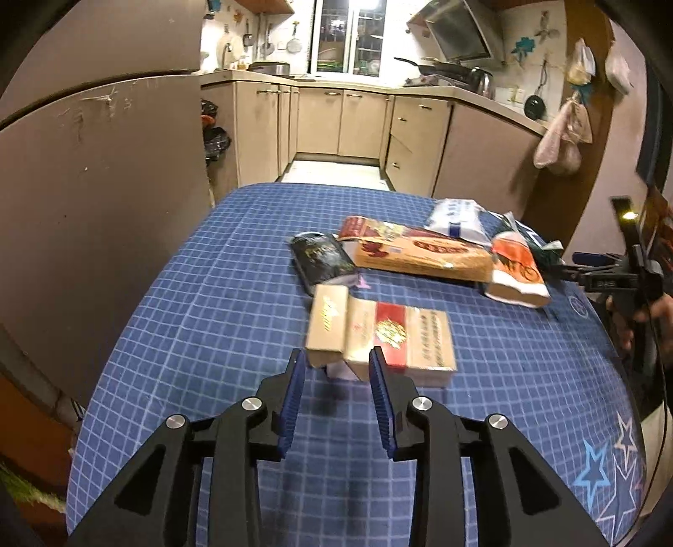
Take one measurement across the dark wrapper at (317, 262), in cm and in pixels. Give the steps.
Real size ≈ 5.1 cm
Edge pixels: (295, 268), (347, 255)
Size in pixels = √((347 - 295)² + (268 - 255)²) = 54 px
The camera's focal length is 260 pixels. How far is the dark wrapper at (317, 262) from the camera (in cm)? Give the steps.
Distance from the camera = focal length × real size / size in pixels = 260 × 5.1 / 54 = 24.6 cm
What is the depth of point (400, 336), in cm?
17.2
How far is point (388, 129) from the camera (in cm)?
177.8
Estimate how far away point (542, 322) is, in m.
0.220
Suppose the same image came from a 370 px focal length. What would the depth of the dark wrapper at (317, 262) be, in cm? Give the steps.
Distance from the camera = focal length × real size / size in pixels = 370 × 5.1 / 54 = 34.9 cm
